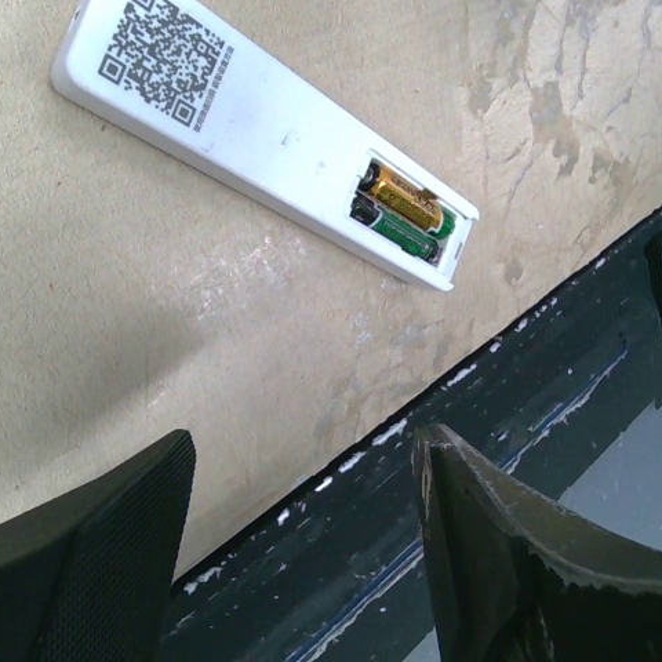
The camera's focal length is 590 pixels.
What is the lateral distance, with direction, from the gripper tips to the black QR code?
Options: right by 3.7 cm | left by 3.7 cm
left by 3.7 cm

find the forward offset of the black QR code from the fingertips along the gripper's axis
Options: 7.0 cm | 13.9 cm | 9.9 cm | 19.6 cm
7.0 cm

